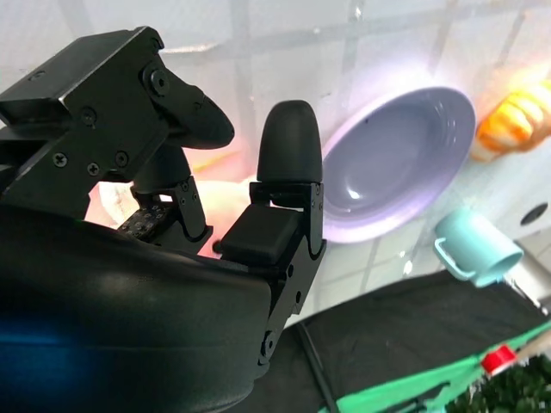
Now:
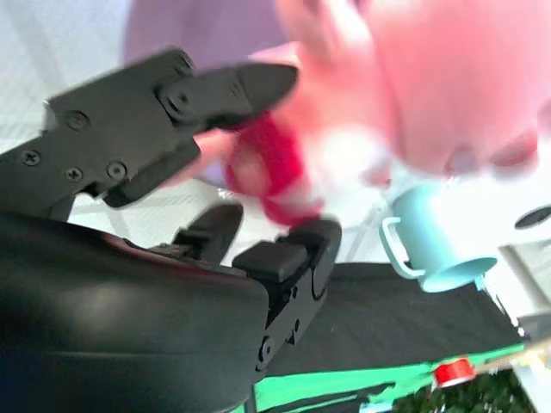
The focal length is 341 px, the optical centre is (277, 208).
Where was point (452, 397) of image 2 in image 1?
[493, 397]
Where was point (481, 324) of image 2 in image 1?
[510, 312]
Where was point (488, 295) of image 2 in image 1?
[507, 284]
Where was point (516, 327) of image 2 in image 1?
[539, 308]
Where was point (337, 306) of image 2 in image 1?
[385, 322]
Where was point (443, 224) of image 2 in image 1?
[479, 235]
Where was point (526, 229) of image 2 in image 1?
[529, 224]
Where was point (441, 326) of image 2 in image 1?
[476, 321]
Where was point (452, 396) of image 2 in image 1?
[493, 397]
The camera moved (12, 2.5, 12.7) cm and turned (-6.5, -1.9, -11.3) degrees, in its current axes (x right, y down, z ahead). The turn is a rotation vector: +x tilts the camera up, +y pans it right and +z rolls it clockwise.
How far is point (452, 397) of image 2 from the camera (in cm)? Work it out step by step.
Match in image 1: (493, 397)
Lens distortion: small
With the camera's turn undone = (493, 397) rotated by (6.5, 1.9, 11.3) degrees = (459, 390)
Shift in x = 459 - 452 = 7 px, too small to triangulate
Depth by eye: about 275.2 cm
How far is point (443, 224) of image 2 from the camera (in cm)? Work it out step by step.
Match in image 1: (479, 235)
Lens distortion: small
With the camera's turn undone = (479, 235) rotated by (6.5, 1.9, 11.3) degrees = (487, 237)
Shift in x = 487 - 443 = 44 px
Pixels from centre = 487 - 277 = 210 px
Depth = (focal length * move right - pixels from centre * move ahead) / shift = (341 * 12 - 210 * 12.7) / 44 = (4092 - 2667) / 44 = 1425 / 44 = 32.4 cm
